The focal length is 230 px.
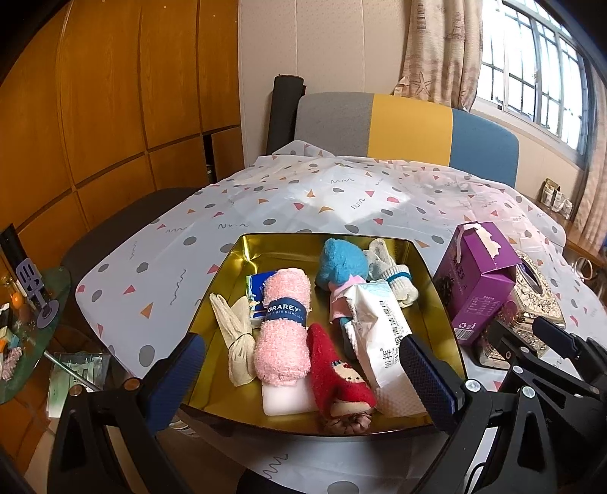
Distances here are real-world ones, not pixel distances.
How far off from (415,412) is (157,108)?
50.24 inches

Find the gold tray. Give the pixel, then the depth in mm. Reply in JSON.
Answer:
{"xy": [243, 243], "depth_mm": 369}

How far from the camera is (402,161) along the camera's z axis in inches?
34.89

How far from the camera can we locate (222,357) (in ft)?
0.81

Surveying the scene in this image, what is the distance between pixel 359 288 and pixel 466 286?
12.6 cm

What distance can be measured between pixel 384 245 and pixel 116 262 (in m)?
0.55

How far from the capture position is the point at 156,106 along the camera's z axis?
0.73 m

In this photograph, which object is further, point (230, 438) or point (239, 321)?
point (239, 321)

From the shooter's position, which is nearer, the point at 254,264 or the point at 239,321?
the point at 239,321

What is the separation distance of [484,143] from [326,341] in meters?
1.12

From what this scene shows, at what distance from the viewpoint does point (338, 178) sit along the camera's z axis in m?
0.63

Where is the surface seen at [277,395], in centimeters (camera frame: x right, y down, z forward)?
(-2.2, 12.1, 19.5)

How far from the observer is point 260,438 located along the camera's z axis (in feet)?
0.59

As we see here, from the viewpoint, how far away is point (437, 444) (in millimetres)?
152

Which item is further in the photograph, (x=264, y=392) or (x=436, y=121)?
(x=436, y=121)

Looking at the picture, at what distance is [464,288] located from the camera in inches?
8.33

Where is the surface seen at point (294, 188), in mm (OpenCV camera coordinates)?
(-17, -206, 604)

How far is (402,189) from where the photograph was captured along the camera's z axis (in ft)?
2.19
